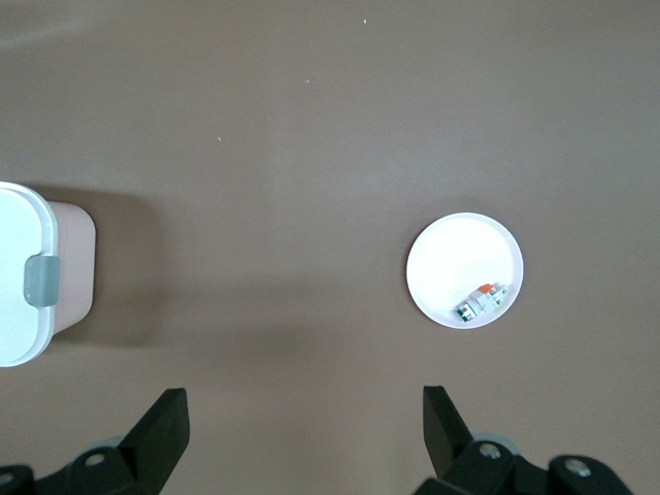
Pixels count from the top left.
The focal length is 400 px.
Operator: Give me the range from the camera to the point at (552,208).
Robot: Close to 63.6 cm.
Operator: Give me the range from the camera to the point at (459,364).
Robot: Close to 65.6 cm.
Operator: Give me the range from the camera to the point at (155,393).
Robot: Close to 67.0 cm.
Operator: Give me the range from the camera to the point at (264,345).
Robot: Close to 66.1 cm.
